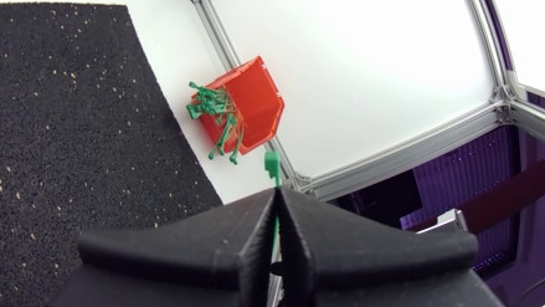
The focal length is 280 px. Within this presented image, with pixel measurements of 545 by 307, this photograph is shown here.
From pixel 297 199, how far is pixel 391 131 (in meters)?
0.777

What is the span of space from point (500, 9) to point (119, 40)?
0.885 metres

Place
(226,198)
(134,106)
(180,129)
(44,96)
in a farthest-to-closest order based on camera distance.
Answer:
(226,198) > (180,129) > (134,106) > (44,96)

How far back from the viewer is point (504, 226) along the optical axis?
8.295ft

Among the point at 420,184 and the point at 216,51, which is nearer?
the point at 216,51

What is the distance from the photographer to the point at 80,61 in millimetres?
286

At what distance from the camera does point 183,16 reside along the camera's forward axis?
61.7 centimetres

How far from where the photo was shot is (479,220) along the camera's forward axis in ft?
6.645

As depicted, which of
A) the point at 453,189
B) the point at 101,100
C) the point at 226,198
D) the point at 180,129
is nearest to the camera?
the point at 101,100

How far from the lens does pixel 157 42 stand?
485 millimetres

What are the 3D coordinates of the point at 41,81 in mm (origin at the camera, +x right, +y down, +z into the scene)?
(-255, -68, 225)

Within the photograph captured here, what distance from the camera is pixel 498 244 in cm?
263.9

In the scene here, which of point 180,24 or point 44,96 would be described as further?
point 180,24

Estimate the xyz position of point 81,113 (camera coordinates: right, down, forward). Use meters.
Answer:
(-0.226, -0.039, 0.275)

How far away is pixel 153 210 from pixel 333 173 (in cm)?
60.9

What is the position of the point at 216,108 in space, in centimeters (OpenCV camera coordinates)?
(-9.3, -7.3, 45.6)

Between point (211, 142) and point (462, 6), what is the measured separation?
2.553 ft

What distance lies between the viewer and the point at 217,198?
493 mm

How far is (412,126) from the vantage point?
2.506 ft

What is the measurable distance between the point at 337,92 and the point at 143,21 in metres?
0.539

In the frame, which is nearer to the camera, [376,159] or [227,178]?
[227,178]

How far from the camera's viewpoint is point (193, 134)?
51.0 centimetres

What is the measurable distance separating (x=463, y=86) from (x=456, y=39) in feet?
0.472
